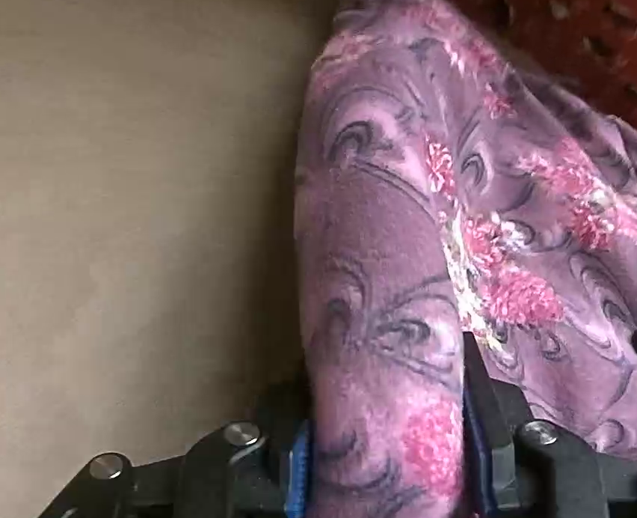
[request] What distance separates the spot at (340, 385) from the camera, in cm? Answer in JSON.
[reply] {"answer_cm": 9.3}
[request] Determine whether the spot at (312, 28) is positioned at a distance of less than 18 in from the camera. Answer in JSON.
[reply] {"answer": true}
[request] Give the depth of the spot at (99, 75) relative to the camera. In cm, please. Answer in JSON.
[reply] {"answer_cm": 20.5}
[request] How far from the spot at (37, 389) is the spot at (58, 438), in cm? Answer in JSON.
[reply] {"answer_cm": 2.5}
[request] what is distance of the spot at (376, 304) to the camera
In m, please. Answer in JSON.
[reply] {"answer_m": 0.101}
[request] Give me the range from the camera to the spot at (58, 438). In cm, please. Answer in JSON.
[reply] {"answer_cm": 18.5}
